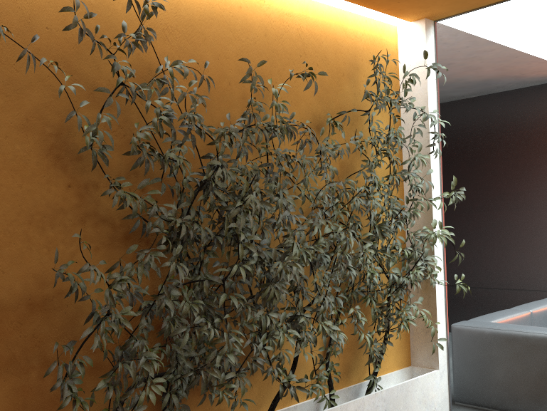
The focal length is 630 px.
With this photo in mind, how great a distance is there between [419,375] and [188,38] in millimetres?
2950

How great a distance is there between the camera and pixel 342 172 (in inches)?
171

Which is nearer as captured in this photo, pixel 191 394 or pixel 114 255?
pixel 114 255

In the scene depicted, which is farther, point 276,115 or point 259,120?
point 276,115

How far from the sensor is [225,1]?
3.70 meters

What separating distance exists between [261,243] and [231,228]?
7.4 inches

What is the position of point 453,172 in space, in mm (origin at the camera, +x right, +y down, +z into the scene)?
(2323, -422, 8076)

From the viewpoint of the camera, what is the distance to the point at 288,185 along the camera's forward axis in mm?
3976

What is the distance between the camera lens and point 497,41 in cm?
540

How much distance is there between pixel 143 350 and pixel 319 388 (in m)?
1.69

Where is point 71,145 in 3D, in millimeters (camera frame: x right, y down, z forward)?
(-949, -279, 3026)

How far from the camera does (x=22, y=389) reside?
2.81 m

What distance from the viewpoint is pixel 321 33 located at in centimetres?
425

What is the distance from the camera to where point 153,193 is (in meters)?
3.01

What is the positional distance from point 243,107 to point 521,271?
5004 mm

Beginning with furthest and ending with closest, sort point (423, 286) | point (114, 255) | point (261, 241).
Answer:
point (423, 286) > point (261, 241) > point (114, 255)

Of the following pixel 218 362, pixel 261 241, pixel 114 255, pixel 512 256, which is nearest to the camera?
pixel 218 362

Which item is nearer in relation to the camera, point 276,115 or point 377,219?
point 276,115

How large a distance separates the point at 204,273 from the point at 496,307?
5452 mm

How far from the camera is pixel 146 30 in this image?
3134mm

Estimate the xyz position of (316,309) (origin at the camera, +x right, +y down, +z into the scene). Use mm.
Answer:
(249, 605, 3647)

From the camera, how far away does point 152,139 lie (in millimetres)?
3021

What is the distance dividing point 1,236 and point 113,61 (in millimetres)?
1019
